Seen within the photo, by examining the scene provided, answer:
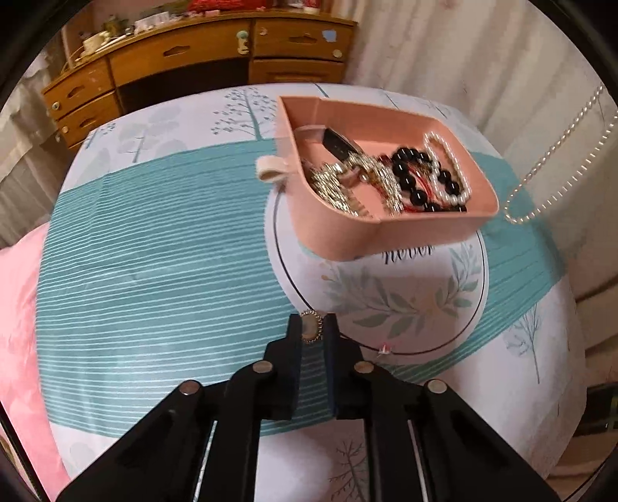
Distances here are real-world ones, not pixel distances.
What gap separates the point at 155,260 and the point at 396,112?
24.0cm

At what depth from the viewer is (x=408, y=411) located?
6.2cm

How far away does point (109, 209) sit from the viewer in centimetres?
14.8

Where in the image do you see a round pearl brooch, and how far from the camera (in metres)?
(311,326), 0.133 metres

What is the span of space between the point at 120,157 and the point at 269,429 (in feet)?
0.904

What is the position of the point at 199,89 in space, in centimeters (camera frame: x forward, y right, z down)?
(62.1, -38.7, -61.8)

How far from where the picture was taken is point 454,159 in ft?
0.620

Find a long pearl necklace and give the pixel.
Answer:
(556,158)

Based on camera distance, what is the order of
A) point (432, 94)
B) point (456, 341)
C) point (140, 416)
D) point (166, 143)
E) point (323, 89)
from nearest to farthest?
1. point (140, 416)
2. point (456, 341)
3. point (166, 143)
4. point (323, 89)
5. point (432, 94)

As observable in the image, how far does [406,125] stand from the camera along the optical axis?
0.199 meters

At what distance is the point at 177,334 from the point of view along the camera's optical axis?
12.2 centimetres

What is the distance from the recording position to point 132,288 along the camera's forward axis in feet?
0.420

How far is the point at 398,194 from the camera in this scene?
170 mm

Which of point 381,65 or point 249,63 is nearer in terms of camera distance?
point 381,65

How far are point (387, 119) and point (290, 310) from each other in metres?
0.195

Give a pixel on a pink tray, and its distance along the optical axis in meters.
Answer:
(398, 231), 0.135 meters

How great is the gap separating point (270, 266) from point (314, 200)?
5.3 cm

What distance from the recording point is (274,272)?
148 mm

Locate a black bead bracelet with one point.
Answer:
(411,180)

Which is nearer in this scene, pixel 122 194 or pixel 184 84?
pixel 122 194

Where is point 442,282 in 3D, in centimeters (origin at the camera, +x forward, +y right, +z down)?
(16.2, 10.4, 1.6)

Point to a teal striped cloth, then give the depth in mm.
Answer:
(155,270), 136 mm
